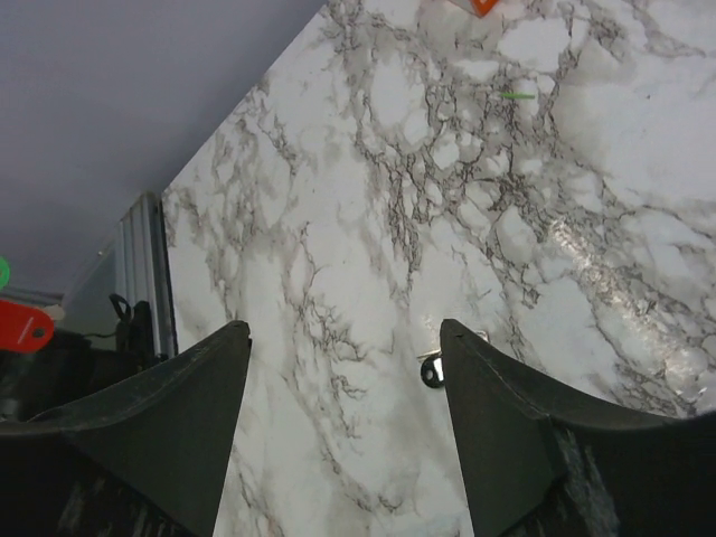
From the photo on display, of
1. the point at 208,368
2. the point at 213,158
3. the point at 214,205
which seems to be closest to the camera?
the point at 208,368

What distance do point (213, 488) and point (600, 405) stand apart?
9.2cm

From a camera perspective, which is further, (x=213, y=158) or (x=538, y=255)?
(x=213, y=158)

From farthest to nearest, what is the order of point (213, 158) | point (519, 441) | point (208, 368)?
point (213, 158), point (208, 368), point (519, 441)

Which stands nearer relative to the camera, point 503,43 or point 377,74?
point 503,43

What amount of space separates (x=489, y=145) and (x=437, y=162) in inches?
1.62

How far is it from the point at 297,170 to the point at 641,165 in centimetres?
30.2

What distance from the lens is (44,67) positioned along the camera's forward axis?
49.3 cm

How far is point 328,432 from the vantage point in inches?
13.12

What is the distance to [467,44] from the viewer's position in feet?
1.155

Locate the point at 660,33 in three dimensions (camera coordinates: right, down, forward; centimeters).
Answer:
(18.0, -14.3, 26.1)

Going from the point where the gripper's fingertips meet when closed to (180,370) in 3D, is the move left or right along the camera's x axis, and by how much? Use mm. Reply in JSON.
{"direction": "left", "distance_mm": 34}

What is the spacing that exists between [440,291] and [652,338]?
5.04 inches

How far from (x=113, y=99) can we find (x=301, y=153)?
282mm

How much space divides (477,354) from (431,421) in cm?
19.4

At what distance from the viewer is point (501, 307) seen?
276mm

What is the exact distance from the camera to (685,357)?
0.212 metres

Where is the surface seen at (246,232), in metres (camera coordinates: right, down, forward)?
(-0.123, -0.042, 0.472)

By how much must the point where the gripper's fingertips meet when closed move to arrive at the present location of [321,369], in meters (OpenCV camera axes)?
(-0.026, 0.060, 0.206)

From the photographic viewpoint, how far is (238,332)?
13.5cm

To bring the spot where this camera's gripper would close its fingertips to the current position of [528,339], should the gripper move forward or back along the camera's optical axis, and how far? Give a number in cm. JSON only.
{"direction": "forward", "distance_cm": 11.2}

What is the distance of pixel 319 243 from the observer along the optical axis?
396mm

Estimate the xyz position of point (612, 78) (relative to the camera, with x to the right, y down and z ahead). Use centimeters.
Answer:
(15.7, -12.0, 27.1)

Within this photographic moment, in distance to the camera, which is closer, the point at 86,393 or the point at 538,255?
the point at 538,255

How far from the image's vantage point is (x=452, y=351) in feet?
0.418

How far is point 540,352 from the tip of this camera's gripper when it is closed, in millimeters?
155

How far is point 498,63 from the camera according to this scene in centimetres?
32.8
